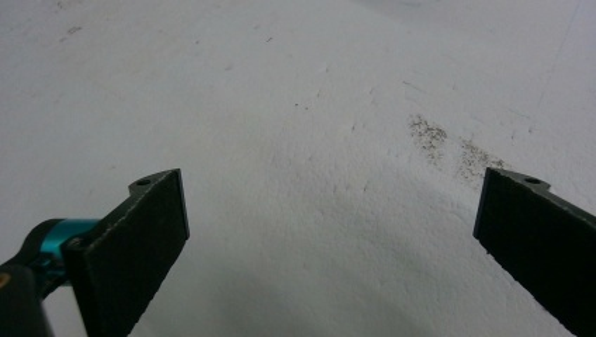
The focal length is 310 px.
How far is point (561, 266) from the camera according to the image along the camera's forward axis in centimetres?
6.8

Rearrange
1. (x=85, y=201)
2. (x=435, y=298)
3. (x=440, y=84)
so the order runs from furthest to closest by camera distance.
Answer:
(x=440, y=84) → (x=85, y=201) → (x=435, y=298)

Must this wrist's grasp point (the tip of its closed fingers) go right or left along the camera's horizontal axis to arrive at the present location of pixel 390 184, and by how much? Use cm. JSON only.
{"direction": "right", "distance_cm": 3.3}

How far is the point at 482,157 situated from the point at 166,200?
0.458 ft

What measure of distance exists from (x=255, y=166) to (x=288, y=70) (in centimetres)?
6.3

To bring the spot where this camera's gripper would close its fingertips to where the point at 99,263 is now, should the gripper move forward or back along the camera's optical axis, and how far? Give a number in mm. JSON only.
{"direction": "back", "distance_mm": 56}

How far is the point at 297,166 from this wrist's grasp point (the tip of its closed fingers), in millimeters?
34

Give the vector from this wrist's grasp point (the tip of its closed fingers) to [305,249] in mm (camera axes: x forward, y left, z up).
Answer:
(14, 6, -27)

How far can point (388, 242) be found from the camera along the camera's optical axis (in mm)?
127

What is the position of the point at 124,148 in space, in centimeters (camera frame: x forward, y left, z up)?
(15.0, 8.5, 1.0)

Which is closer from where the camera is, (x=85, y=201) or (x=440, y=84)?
(x=85, y=201)

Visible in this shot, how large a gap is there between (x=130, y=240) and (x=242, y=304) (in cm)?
6.4

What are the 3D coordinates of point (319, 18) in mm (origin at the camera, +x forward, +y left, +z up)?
(193, -14, 95)

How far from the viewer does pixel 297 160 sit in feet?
0.479

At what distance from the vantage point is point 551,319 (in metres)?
0.112

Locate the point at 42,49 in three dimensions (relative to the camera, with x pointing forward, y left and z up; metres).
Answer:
(0.185, 0.156, 0.072)

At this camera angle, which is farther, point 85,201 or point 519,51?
point 519,51

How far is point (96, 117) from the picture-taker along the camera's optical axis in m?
0.159

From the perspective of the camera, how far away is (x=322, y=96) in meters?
0.165

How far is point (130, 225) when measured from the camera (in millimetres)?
66

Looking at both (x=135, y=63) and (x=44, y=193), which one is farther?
(x=135, y=63)

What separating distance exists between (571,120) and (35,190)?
10.39 inches

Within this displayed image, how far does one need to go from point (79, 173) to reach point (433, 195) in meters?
0.165

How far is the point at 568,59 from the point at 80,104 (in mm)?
274

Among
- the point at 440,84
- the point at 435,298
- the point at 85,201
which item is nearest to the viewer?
the point at 435,298

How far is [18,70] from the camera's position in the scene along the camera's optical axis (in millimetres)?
177

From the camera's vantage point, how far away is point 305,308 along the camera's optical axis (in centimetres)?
11.6
